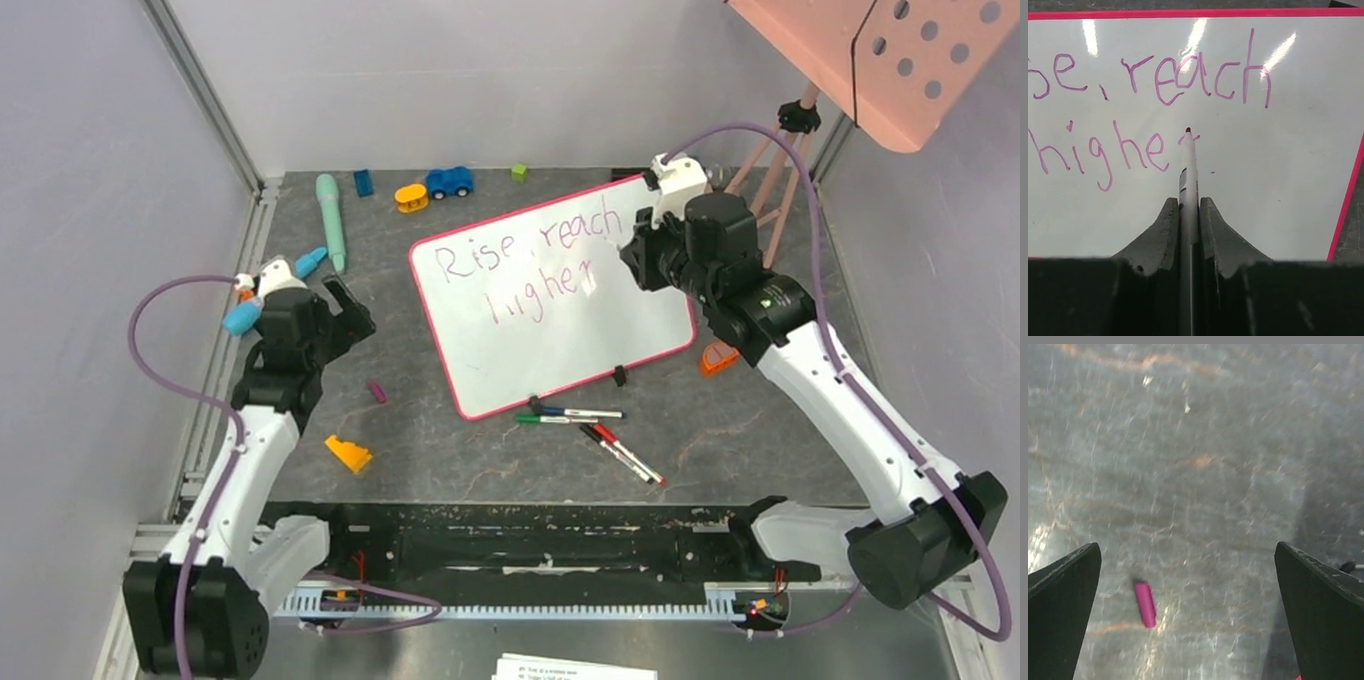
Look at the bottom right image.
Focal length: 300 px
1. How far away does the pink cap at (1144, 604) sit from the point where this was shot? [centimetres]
27.5 centimetres
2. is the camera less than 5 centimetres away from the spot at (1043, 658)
no
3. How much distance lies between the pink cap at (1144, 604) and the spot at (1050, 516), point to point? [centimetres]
11.3 centimetres
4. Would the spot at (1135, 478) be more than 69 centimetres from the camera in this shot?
no
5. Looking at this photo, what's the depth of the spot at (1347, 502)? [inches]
15.0 inches
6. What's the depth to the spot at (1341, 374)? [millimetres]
396 millimetres
